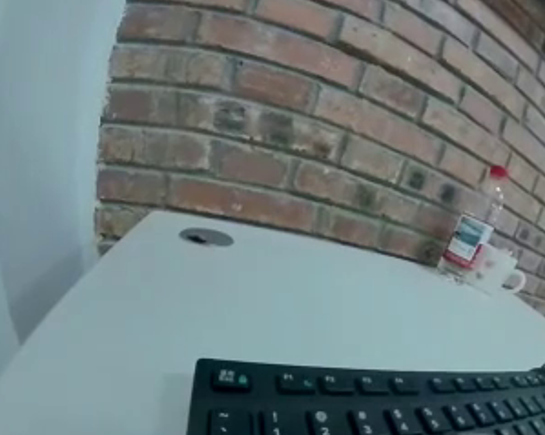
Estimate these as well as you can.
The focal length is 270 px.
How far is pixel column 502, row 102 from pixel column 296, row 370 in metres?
0.624 m
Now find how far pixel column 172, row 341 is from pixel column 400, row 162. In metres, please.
0.441 m
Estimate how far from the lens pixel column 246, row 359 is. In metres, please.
0.149 m
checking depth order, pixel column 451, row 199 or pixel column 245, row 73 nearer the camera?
Pixel column 245, row 73
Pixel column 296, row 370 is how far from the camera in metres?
0.107 m
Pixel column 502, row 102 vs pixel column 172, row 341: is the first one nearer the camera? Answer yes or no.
No
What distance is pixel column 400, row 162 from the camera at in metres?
0.453 m
